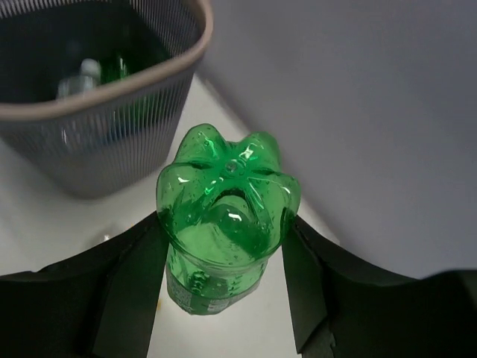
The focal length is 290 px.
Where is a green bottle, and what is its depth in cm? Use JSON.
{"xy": [227, 204], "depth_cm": 10.1}
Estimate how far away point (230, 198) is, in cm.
10.2
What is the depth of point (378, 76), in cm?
36.1
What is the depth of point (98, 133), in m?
0.27
